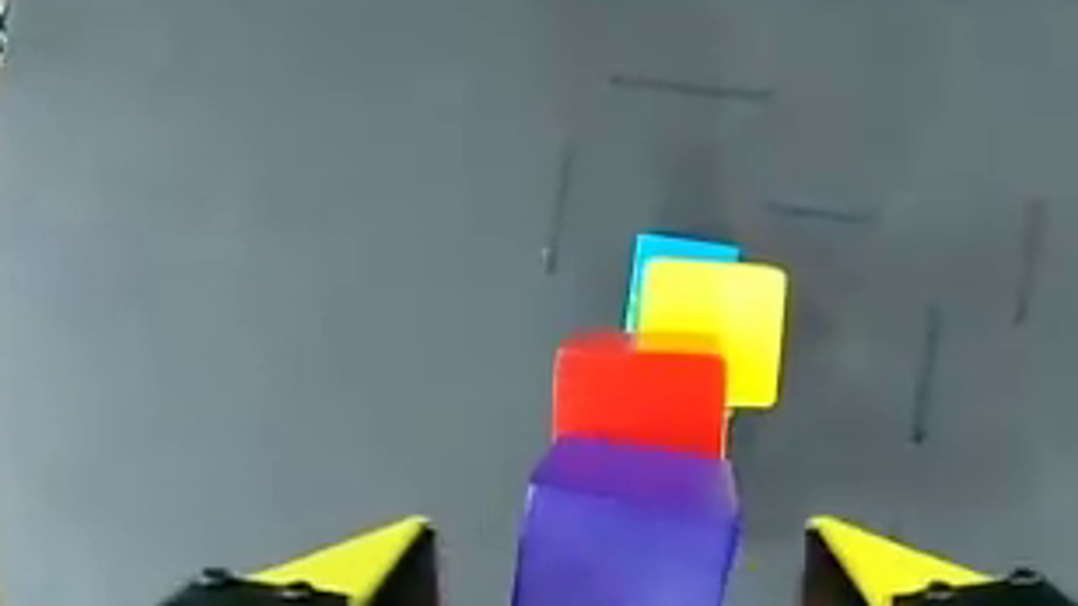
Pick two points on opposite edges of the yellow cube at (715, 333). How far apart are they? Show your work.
Physical size ~ 3.1 cm
Edges: (640, 328), (783, 338)
Apparent size = sqrt((783 - 640)**2 + (338 - 328)**2) = 143 px
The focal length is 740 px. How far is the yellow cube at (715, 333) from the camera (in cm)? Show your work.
Distance = focal length * physical size / apparent size = 740 * 3.1 / 143 = 16.0 cm
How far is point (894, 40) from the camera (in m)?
0.23
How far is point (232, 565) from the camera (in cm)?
26.7
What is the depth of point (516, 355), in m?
0.25
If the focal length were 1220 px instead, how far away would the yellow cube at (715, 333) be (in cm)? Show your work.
Distance = focal length * physical size / apparent size = 1220 * 3.1 / 143 = 26.4 cm
